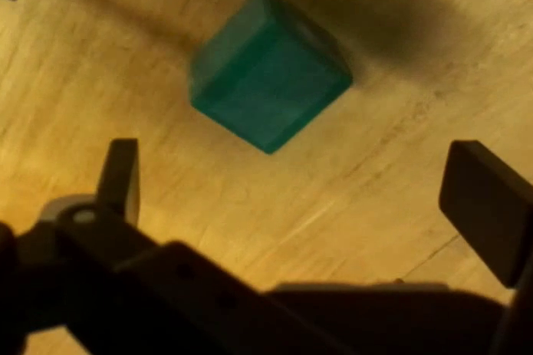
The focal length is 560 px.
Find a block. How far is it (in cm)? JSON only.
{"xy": [271, 77], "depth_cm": 16.9}
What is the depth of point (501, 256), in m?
0.133
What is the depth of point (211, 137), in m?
0.219
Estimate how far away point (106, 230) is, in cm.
10.9
